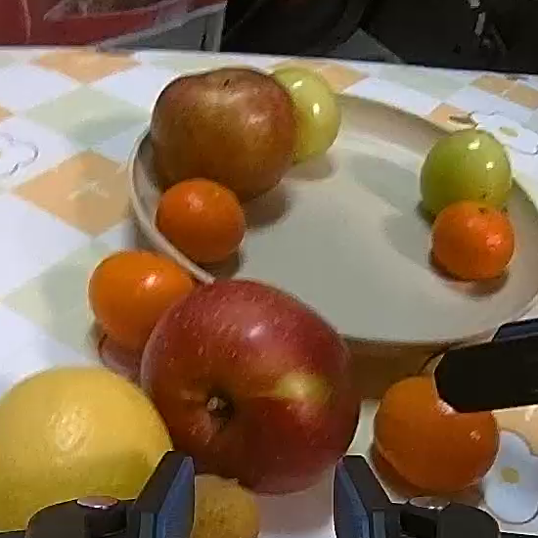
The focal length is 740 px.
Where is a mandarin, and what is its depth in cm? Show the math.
Pixel: (134, 298)
Endpoints: (100, 331), (165, 256)
Apparent size = sqrt((165 - 100)**2 + (331 - 256)**2) = 99 px
Actual size ~ 3.5 cm
Depth = focal length * actual size / apparent size = 740 * 3.5 / 99 = 26.2 cm
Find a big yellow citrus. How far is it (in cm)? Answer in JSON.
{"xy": [66, 450], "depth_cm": 17.3}
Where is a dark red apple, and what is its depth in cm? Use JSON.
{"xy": [222, 132], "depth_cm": 30.3}
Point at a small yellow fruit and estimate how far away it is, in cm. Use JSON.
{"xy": [227, 523], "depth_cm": 19.7}
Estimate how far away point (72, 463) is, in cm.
17.2
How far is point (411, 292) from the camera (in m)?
0.316
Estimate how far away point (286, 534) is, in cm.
22.1
